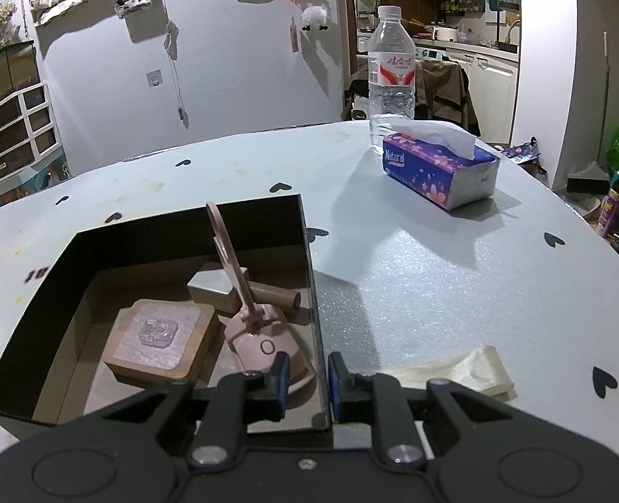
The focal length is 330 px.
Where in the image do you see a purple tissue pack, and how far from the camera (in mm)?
[436,170], 315 mm

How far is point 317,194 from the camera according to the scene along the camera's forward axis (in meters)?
0.37

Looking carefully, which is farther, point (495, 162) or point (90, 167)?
point (90, 167)

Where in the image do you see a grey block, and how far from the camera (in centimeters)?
(214, 288), 22.8 centimeters

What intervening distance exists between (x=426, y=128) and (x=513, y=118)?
1.65 m

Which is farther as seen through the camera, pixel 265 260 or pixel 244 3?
pixel 244 3

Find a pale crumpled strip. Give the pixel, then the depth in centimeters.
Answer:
(459,371), 17.3 centimeters

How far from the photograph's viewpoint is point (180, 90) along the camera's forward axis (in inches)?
39.56

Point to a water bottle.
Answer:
[391,82]

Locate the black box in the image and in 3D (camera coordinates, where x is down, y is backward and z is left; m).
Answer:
(177, 239), at (-0.011, -0.246, 0.103)

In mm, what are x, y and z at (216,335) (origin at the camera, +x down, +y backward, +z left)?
(57, -219, 64)

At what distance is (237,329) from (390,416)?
0.14 m

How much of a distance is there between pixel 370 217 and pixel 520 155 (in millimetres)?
1529

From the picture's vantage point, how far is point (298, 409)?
16.9cm

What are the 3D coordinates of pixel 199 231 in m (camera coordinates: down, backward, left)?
(-0.016, -0.244, 0.083)

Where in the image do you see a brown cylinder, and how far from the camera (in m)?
(276,299), 0.222 m

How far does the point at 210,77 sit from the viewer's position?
0.99 metres

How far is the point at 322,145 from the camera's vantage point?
506mm

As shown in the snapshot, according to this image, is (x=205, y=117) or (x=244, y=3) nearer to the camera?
(x=244, y=3)

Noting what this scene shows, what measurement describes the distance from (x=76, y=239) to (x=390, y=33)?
431 mm

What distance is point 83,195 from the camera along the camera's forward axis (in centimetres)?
47.8

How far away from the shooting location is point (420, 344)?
0.20 m

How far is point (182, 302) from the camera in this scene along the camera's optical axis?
9.81 inches
